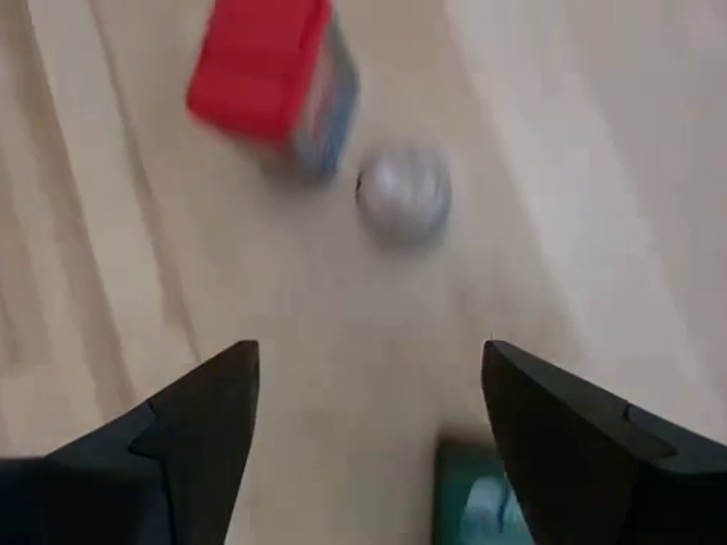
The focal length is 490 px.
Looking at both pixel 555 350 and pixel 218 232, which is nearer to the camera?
pixel 555 350

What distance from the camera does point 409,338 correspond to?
250 mm

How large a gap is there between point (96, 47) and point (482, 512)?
0.330 m

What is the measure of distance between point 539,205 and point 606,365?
81 millimetres

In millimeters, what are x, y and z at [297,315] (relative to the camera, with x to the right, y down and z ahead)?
(-36, 23, 259)

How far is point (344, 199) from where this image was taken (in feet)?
0.848

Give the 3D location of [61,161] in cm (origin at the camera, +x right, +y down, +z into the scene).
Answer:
(-18.6, -6.9, 28.6)

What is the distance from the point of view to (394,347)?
25.0 cm

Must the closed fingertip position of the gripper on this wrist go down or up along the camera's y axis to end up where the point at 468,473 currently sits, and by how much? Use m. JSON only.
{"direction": "down", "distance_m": 0.066}

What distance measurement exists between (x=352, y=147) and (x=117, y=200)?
5.63 inches

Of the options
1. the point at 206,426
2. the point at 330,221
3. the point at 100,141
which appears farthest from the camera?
the point at 100,141

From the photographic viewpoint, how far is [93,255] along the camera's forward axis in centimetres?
28.0

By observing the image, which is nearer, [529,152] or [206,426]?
[206,426]

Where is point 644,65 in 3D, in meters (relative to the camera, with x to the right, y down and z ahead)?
(0.131, -0.097, 0.240)

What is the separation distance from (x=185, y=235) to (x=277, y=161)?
0.069m

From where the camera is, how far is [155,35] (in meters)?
0.281

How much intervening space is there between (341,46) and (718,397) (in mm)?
229

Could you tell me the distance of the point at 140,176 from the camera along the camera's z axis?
278 mm

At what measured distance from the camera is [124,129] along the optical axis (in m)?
0.281

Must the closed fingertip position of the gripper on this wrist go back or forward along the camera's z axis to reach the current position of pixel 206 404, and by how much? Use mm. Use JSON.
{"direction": "back", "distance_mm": 38}

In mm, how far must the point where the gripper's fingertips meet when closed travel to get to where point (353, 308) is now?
145

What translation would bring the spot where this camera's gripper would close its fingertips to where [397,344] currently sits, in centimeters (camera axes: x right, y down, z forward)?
(1.5, 1.7, 14.1)

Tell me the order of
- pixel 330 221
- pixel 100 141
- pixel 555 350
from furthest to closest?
pixel 100 141, pixel 330 221, pixel 555 350

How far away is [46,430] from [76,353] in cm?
5.1

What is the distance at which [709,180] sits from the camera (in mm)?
233

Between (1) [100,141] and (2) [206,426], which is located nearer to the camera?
(2) [206,426]

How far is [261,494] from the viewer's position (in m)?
0.256
